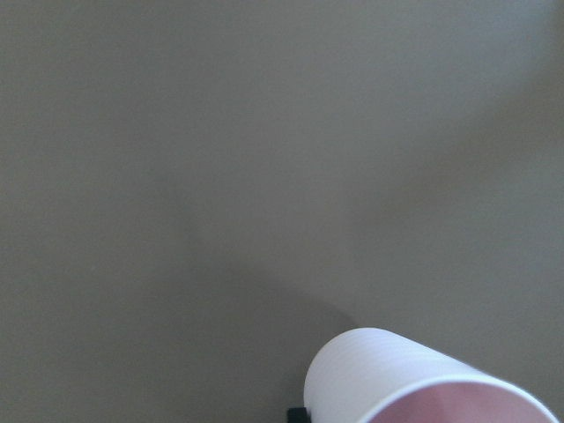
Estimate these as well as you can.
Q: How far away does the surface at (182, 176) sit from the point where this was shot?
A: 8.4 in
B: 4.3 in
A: A
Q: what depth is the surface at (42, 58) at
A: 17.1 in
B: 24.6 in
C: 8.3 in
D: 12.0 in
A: C
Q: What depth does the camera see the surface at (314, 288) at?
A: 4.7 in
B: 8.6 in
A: B
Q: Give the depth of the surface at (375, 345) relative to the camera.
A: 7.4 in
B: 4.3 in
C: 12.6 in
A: A
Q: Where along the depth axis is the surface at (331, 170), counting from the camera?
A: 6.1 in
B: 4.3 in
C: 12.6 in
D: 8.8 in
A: D
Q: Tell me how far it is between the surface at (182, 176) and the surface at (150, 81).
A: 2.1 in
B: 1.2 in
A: A
